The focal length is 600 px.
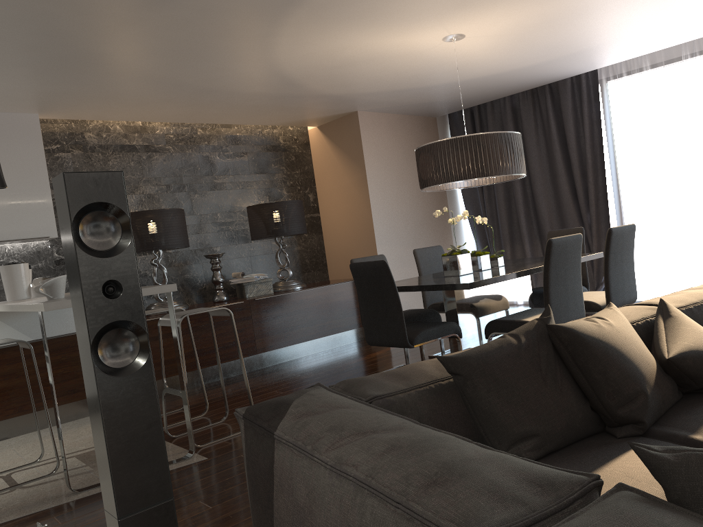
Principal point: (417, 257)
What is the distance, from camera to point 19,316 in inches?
178

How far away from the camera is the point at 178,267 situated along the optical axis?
19.9 ft

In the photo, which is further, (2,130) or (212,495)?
(2,130)

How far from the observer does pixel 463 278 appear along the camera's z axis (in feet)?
13.2

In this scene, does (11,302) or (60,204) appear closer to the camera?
(60,204)

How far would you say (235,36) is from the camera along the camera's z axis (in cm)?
385

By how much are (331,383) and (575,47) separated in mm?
3498

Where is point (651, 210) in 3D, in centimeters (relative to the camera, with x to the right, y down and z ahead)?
(245, -50, 634)

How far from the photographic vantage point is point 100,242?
3.38 ft

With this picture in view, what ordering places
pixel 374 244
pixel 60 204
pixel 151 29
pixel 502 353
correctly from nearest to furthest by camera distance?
pixel 60 204, pixel 502 353, pixel 151 29, pixel 374 244

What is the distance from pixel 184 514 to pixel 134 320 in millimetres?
2005

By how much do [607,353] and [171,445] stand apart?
2.96 meters

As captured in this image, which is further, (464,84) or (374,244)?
(374,244)

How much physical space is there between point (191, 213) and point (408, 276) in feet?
7.96

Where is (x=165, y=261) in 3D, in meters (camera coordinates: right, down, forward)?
(-2.49, 0.04, 5.97)

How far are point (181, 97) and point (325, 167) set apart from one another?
2.21 m

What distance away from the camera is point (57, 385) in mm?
4652

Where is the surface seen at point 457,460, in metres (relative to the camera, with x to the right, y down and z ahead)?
(0.07, 0.35, 1.04)

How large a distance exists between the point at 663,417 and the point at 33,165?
5.14m

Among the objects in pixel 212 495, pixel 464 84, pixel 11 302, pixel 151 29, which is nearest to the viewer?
pixel 212 495

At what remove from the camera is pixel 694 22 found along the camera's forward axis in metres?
4.94

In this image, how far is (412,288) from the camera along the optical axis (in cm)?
399

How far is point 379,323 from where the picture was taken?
3841 mm
